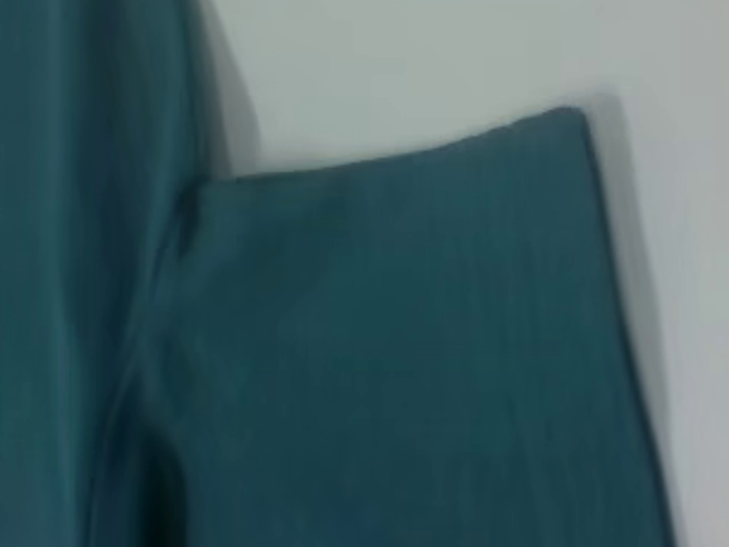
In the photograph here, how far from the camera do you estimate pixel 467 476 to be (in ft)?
0.799

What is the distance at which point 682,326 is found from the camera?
0.765 ft

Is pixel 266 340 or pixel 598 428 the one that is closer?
pixel 598 428

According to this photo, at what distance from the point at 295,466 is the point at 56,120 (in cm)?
10.4

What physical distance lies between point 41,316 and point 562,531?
12.7 cm

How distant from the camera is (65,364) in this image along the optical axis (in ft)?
0.953

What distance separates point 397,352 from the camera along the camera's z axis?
10.09 inches

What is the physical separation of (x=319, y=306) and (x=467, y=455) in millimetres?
42

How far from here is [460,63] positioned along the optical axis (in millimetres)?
268

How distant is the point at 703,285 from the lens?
23.3 centimetres

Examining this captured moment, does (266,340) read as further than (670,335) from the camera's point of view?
Yes

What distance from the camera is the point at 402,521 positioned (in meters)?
0.247

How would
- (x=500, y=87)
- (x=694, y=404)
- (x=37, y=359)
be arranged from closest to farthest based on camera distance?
(x=694, y=404), (x=500, y=87), (x=37, y=359)

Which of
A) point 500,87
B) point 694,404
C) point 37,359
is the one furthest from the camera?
point 37,359

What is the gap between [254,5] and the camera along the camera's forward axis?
29.8 cm

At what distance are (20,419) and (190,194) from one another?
6.1 centimetres

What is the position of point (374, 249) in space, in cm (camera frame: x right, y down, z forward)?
(0.2, -0.4, 26.4)

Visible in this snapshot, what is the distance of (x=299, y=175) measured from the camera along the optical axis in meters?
0.277

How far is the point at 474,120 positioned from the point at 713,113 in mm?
43

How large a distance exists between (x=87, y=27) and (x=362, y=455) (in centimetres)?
12.3

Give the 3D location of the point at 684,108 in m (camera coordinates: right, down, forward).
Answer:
(0.052, -0.027, 0.243)

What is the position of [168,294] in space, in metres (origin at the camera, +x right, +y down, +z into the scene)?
(-0.038, 0.004, 0.281)

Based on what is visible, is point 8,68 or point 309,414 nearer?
point 309,414
